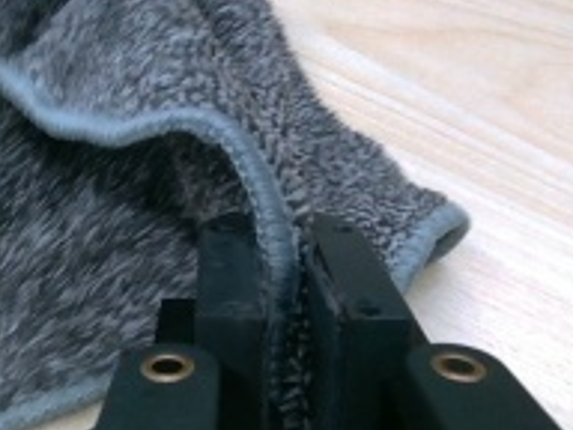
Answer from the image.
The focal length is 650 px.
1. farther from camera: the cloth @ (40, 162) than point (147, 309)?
Yes
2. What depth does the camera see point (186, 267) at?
143 millimetres
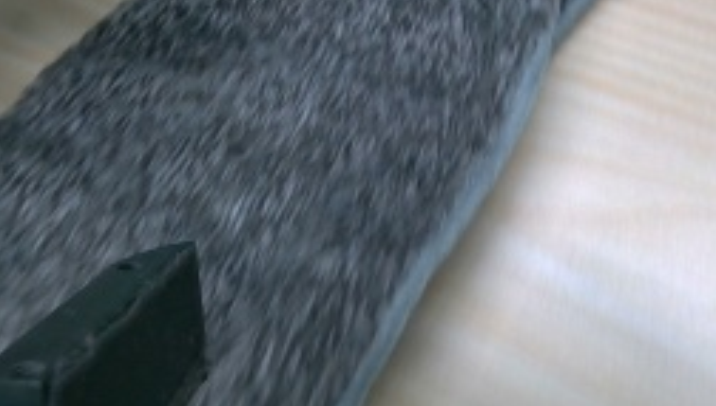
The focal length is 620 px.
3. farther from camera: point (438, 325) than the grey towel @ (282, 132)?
No
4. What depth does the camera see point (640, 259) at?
148 millimetres
